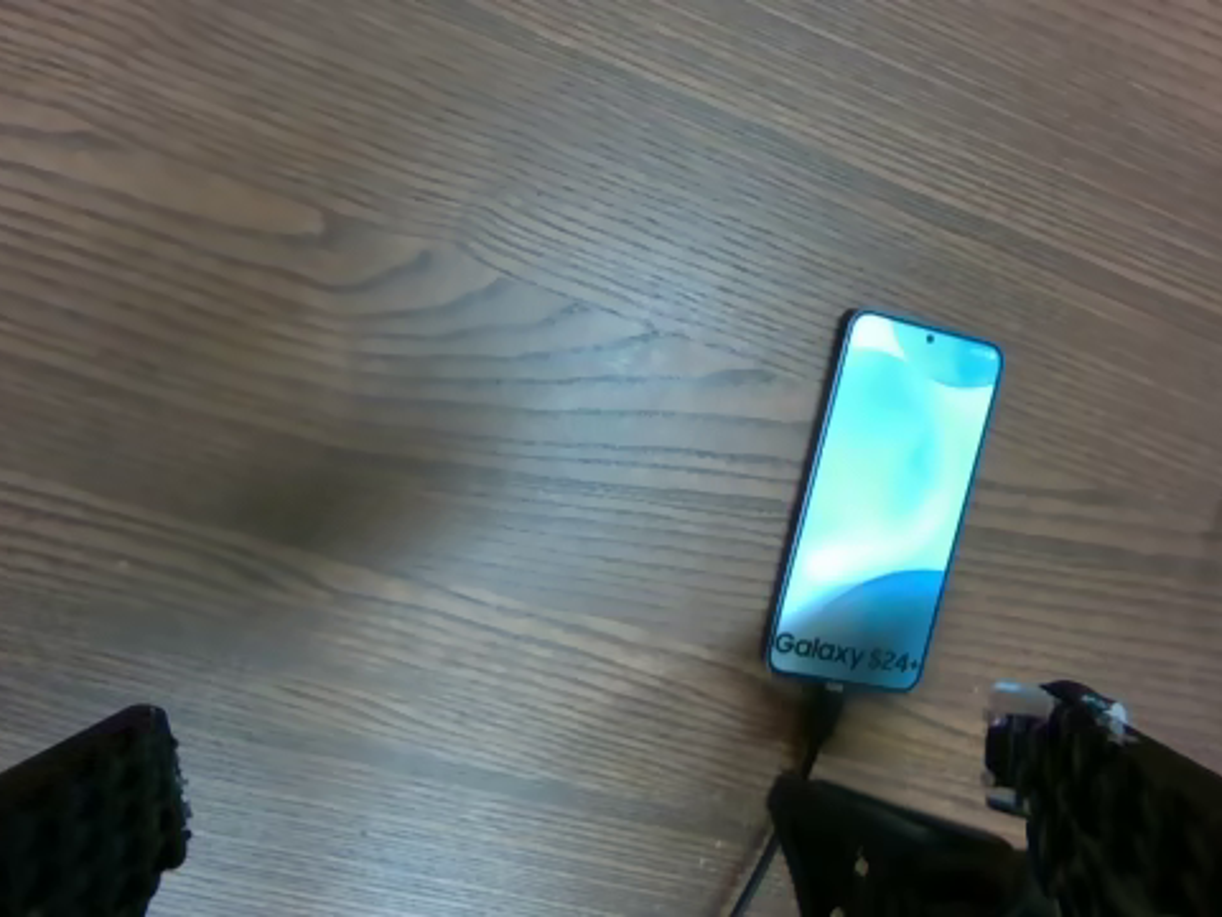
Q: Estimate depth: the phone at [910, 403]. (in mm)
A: Looks like 345 millimeters.
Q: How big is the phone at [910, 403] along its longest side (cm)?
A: I'd put the phone at [910, 403] at 15.5 centimeters.
